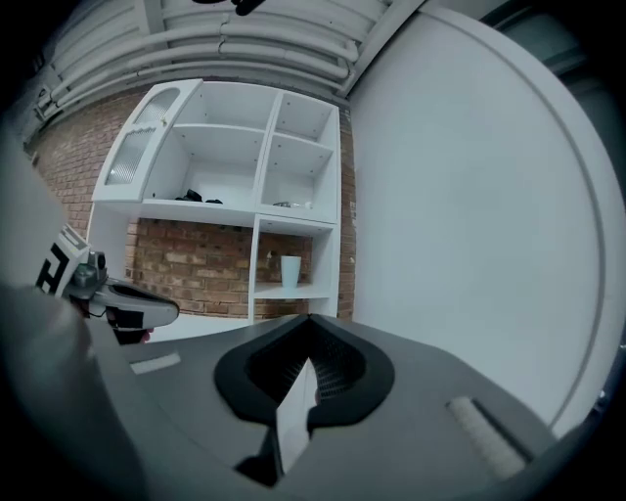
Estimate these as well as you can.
Need depth of the pale cup at (x=290, y=271) from the camera. Reply in plain English.
Roughly 0.544 meters.
the depth at the spot at (x=262, y=147)? Reply in plain English.
The spot at (x=262, y=147) sits about 0.467 meters away.
How far from the camera would you say the spot at (x=400, y=202) is? Reply in plain English.
That's 0.644 meters.
Tell me how far into the scene the spot at (x=228, y=277) sits, measured from the camera. Reply in plain English.
Approximately 0.664 meters.
How far is the spot at (x=404, y=246) from where the picture was taken? Reply in plain English.
Roughly 0.613 meters.
From the camera, how far is the spot at (x=407, y=267)? Reply in plain English.
Around 0.586 meters.
What's the camera depth reading for the spot at (x=296, y=206)? Reply in plain English.
The spot at (x=296, y=206) sits about 0.565 meters away.
What's the depth of the spot at (x=188, y=254) in this frame? Reply in plain English.
Somewhere near 0.601 meters.
